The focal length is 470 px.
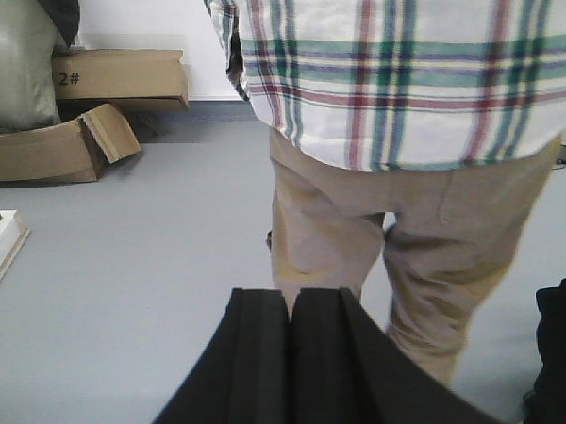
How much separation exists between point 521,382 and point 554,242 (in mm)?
635

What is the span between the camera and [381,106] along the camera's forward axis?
44.9 cm

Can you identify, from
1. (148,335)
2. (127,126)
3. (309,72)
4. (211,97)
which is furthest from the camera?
(211,97)

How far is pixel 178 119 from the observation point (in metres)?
2.324

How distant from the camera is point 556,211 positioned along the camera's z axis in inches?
68.74

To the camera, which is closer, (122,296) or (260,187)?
(122,296)

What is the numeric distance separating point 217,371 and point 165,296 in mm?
1348

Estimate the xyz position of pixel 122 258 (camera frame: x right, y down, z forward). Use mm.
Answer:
(-510, 148, 1507)

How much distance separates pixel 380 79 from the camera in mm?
433

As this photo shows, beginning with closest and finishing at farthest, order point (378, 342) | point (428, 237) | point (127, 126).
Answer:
1. point (378, 342)
2. point (428, 237)
3. point (127, 126)

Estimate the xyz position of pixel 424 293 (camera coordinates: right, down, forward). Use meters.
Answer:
(0.228, 0.132, 0.759)

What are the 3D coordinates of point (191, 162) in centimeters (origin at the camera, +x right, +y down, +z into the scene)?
(-39.0, -21.2, 200.8)

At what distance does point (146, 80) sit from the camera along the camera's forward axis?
6.288 ft

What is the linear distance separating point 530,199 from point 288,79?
0.343 meters

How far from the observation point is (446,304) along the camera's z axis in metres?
0.764

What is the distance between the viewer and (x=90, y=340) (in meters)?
1.250

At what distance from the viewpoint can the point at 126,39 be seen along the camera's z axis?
6.853ft

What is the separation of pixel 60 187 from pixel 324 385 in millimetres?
1958

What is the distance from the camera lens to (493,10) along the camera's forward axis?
1.269ft

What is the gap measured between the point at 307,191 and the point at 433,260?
0.230m

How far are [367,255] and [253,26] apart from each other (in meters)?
0.395

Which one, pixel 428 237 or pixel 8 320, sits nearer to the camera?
pixel 428 237

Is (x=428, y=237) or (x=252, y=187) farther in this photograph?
(x=252, y=187)
